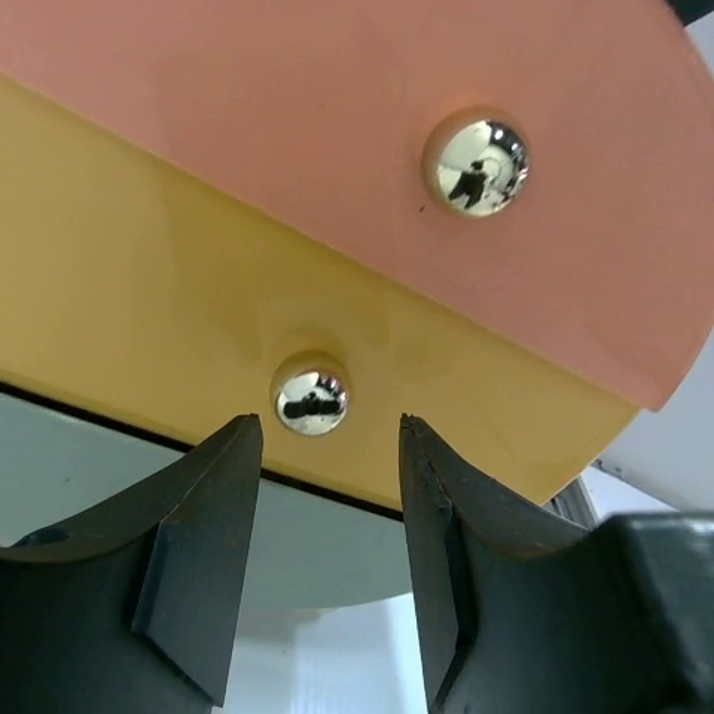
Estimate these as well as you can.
Q1. Is the breadth of the chrome knob at (475, 159) smaller than 9.1 mm?
A: Yes B: No
A1. B: No

Q2. How far does the camera sit from the chrome knob at (475, 159)?
A: 561 mm B: 124 mm C: 263 mm D: 58 mm
A2. B: 124 mm

